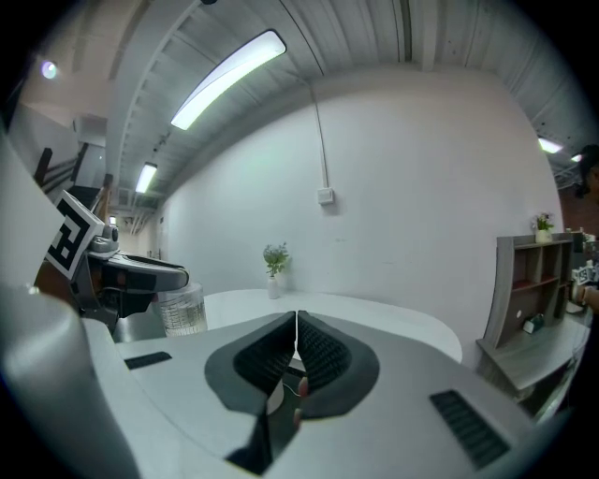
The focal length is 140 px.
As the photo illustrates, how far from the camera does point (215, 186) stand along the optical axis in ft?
4.403

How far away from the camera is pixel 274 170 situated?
0.974 metres

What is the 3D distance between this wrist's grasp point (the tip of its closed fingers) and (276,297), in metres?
0.700

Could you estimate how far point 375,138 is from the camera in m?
0.651

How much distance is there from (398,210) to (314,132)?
74.3 cm

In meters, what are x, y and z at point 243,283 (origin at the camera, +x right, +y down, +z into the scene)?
(-0.460, 0.360, 1.096)

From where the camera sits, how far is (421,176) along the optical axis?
21.64 inches

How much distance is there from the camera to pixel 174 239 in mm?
1964

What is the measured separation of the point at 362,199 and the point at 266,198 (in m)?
0.661

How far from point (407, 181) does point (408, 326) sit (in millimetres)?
662

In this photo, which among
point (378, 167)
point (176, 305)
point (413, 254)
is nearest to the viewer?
point (176, 305)

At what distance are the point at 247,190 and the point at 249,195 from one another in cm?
5.4

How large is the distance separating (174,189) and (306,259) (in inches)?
117.21

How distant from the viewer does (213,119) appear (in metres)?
1.195

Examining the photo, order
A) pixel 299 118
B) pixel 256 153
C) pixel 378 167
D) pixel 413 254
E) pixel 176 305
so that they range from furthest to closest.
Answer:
pixel 256 153 > pixel 299 118 > pixel 378 167 > pixel 413 254 > pixel 176 305

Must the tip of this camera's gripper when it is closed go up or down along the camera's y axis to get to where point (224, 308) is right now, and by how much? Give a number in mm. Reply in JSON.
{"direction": "down", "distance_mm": 278}

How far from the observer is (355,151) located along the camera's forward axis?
0.709 m

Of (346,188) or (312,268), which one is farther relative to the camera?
(312,268)

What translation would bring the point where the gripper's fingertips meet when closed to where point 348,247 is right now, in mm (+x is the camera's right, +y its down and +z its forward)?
(269, -15, 624)

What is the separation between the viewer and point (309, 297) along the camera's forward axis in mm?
731

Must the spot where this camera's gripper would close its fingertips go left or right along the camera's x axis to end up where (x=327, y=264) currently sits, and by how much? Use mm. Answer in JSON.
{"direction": "right", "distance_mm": 163}

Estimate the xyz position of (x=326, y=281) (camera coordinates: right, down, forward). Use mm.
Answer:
(153, 234, 784)

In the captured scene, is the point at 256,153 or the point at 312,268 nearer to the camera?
the point at 312,268

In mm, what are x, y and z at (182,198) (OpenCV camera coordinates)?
(-1851, -663, 1823)

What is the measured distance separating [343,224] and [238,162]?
1.143 meters

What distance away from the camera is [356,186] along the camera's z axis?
714mm

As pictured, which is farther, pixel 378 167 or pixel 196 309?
pixel 378 167
